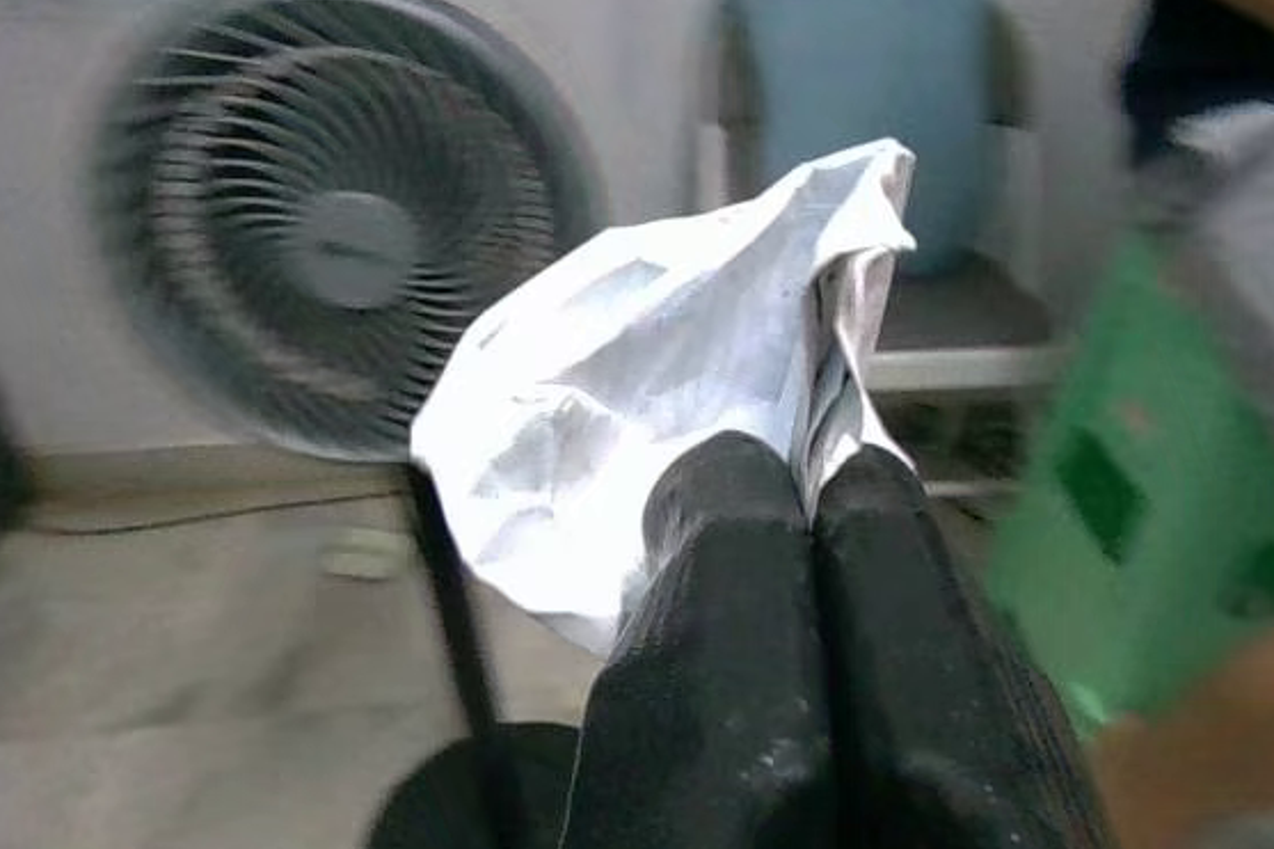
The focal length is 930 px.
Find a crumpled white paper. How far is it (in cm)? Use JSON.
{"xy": [675, 365], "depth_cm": 11.9}
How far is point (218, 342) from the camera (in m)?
0.49
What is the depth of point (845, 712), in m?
0.06
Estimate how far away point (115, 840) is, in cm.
89.7
